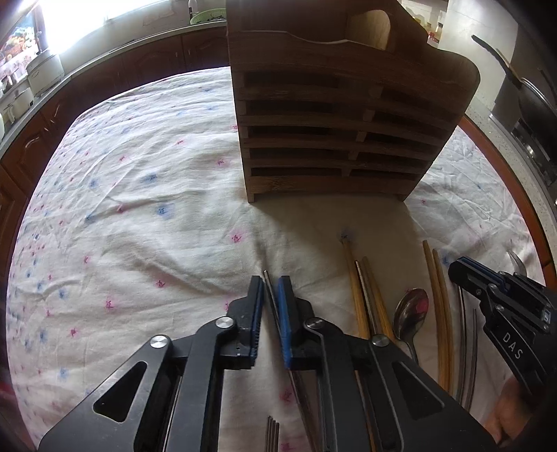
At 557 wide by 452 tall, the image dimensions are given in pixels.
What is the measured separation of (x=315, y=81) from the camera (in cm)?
8.1

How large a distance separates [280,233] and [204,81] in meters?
0.29

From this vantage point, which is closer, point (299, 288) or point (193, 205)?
point (299, 288)

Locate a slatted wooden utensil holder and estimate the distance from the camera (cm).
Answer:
[331,139], 11.2 cm

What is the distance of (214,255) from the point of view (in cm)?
13.3

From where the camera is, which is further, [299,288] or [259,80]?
[299,288]

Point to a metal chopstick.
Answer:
[272,299]

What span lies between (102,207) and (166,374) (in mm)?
166

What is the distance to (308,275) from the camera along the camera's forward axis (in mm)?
129

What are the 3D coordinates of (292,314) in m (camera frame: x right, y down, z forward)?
(0.010, 0.037, 0.087)

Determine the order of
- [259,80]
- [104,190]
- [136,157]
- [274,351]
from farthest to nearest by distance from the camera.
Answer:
[136,157] > [104,190] > [274,351] > [259,80]

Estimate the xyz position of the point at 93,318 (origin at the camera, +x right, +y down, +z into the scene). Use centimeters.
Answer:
(-12.4, 6.4, 10.5)

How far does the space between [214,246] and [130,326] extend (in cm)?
8.0

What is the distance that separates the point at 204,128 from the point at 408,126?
189mm

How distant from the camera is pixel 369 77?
0.246 ft

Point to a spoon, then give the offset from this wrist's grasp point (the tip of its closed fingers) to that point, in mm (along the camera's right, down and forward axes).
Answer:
(411,308), offset (86, 13, -29)

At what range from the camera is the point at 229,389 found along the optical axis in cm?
9.3

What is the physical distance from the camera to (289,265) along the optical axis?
0.432 feet

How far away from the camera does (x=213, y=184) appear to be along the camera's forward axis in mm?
163

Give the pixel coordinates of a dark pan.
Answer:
[529, 100]

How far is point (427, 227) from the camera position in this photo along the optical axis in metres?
0.15
